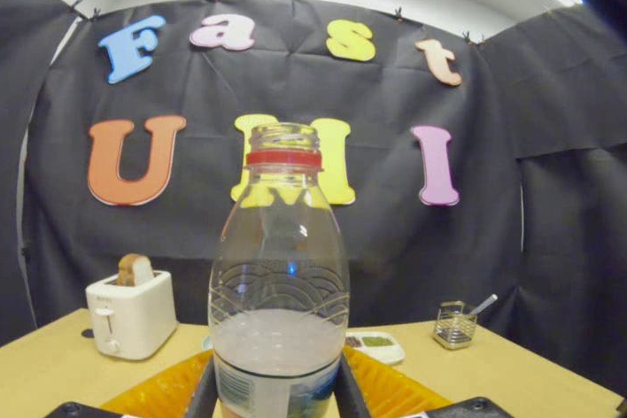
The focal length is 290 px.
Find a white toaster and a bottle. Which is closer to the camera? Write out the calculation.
White toaster: pixel (133, 310), depth: about 46.0 cm
Bottle: pixel (278, 274), depth: about 9.7 cm
Compare the depths: 9.7 < 46.0
Closer to the camera: bottle
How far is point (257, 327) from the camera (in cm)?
9.7
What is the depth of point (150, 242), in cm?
73.6
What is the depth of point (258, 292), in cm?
9.8
